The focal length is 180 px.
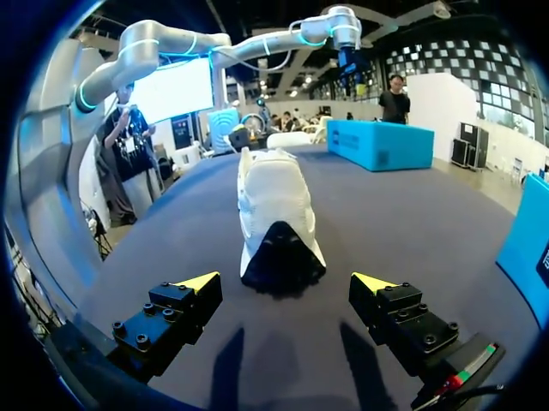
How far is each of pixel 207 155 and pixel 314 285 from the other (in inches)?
164.66

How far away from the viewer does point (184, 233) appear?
27.7 centimetres

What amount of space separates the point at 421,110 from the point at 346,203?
19.794ft

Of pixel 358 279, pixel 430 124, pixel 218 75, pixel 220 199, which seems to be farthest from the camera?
pixel 218 75

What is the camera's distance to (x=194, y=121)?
12.822 feet

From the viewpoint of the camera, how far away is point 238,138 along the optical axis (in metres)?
2.551

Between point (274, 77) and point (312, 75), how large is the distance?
1.510 m

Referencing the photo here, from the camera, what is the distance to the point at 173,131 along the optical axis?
148.85 inches

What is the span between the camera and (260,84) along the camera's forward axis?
18.623ft

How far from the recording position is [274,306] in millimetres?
154

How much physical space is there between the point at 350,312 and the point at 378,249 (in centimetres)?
10.0

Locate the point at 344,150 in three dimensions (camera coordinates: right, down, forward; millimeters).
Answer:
(213, -221, 613)

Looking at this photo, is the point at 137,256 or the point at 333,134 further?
the point at 333,134

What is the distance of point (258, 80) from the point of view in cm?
559.3

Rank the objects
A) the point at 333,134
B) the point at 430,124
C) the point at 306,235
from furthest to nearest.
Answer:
the point at 430,124
the point at 333,134
the point at 306,235

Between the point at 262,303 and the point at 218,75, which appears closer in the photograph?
the point at 262,303

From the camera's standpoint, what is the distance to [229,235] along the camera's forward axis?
0.265 m

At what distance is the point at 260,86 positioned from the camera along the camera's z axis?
5716 mm

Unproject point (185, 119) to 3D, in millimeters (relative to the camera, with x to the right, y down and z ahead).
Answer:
(-2671, -2416, 3803)

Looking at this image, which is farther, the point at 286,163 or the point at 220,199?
the point at 220,199

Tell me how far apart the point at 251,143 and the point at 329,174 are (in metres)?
2.480

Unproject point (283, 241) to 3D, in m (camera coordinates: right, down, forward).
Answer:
(-0.002, 0.024, 0.134)

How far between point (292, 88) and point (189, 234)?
7504 millimetres
